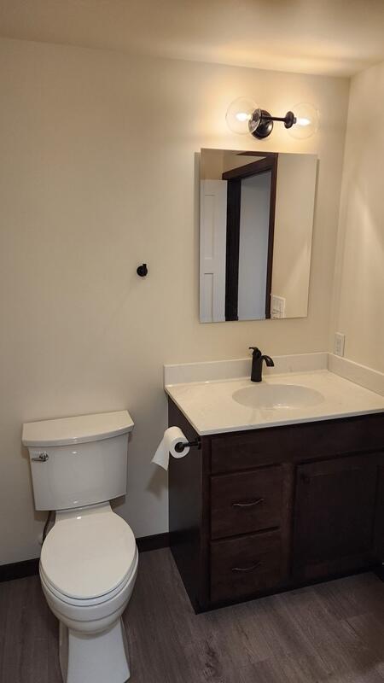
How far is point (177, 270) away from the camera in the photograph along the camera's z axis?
209 centimetres

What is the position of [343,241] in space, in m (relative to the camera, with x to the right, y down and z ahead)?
(0.78, -0.52, 2.29)

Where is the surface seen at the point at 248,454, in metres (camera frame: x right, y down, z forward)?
(0.23, 0.45, 1.78)

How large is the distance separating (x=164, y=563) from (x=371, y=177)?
6.98 feet

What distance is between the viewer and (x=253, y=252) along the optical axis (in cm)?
217

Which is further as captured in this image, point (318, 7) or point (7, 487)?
point (7, 487)

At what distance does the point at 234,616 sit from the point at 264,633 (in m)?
0.15

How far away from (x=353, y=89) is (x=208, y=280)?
1151 mm

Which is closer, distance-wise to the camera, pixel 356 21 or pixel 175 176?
pixel 356 21

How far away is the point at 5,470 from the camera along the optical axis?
2027 mm

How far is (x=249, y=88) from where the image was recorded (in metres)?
2.03

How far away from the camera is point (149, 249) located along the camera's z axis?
204 cm

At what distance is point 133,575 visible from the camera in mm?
1594

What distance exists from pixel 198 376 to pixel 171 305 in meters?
0.39

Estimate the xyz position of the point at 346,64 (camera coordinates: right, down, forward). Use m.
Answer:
(0.69, -1.23, 1.97)

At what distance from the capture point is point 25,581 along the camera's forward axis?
212cm

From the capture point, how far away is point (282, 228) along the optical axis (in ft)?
7.25

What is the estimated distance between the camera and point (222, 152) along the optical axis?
201cm

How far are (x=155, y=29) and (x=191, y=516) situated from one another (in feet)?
6.29

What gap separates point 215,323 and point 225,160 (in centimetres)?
76
